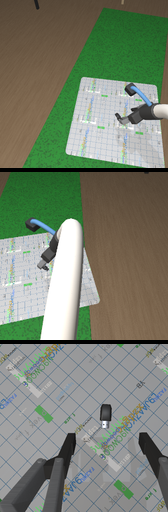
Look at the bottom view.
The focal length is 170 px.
Q1. Tool tip moves 30 mm along its heading. Still short of the plug afterwards?
[A] No [B] Yes
A1. B

